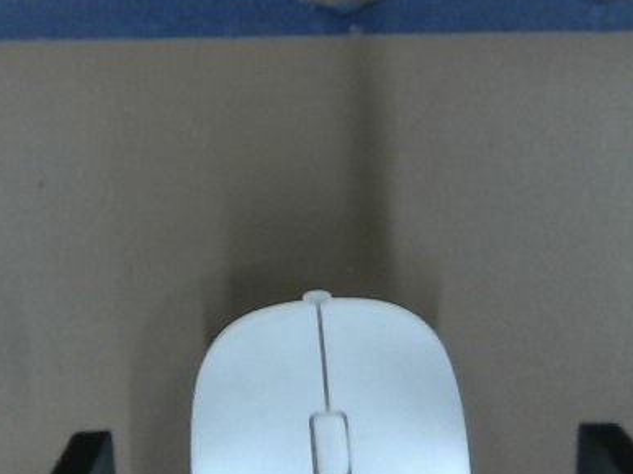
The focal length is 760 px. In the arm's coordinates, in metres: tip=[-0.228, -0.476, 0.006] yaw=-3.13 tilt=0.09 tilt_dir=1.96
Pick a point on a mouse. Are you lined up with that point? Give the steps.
Mouse: at (329, 430)
Where the gripper would land: (340, 443)
Error right in the image ≈ -0.003 m
Error up in the image ≈ 0.008 m
Image right, in the arm's axes = (cos(yaw), sin(yaw)) = (cos(-3.13), sin(-3.13)) = (-1.000, -0.012)
Image up, in the arm's axes = (-sin(yaw), cos(yaw)) = (0.012, -1.000)
Move = error right * image right + error up * image up = -0.003 * (-1.000, -0.012) + 0.008 * (0.012, -1.000) = (0.003, -0.008) m
Target = tip + move = (-0.228, -0.476) + (0.003, -0.008) = (-0.225, -0.484) m
Length of the move = sqrt(0.003^2 + (-0.008)^2) = 0.009 m
Lined up (within 0.02 m)? 0.009 < 0.02, so yes
